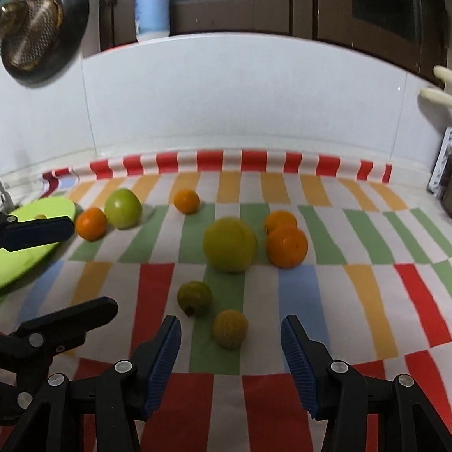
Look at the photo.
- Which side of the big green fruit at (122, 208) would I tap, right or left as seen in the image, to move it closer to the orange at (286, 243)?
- Left
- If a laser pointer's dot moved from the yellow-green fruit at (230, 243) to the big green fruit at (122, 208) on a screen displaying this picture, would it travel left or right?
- Left
